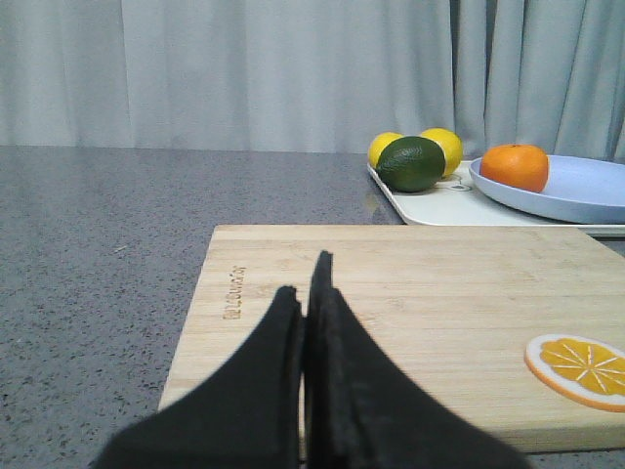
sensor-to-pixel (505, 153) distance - 54.0 cm.
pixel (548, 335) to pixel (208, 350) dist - 18.6 cm.
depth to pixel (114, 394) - 23.8 cm.
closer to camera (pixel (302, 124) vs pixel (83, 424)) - Pixel (83, 424).
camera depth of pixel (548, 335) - 26.9 cm.
